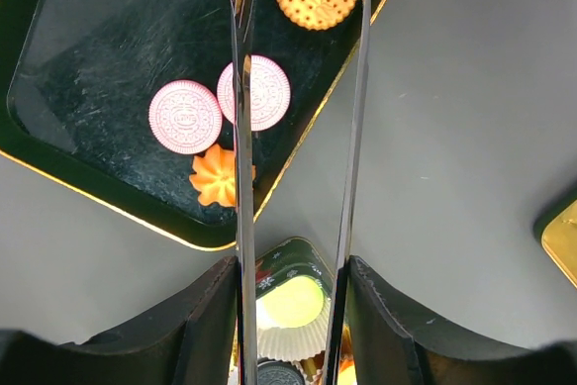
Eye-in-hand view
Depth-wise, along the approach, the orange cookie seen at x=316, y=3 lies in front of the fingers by 15.2 centimetres.
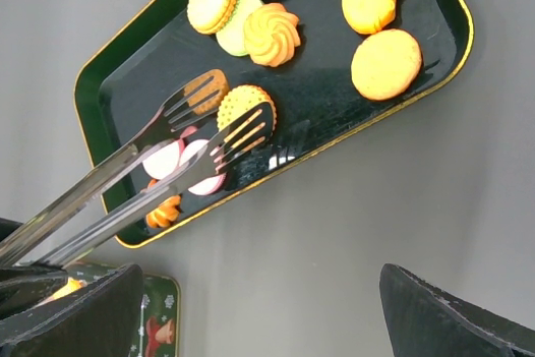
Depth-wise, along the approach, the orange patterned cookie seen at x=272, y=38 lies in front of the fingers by 19.3 centimetres.
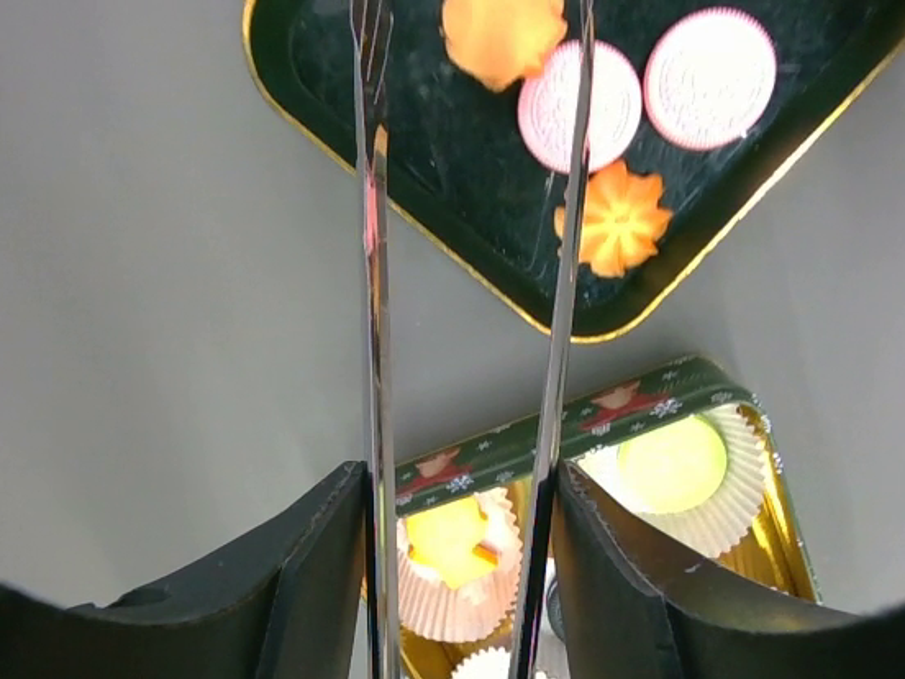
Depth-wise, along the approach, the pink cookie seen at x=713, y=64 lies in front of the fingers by 15.2 centimetres.
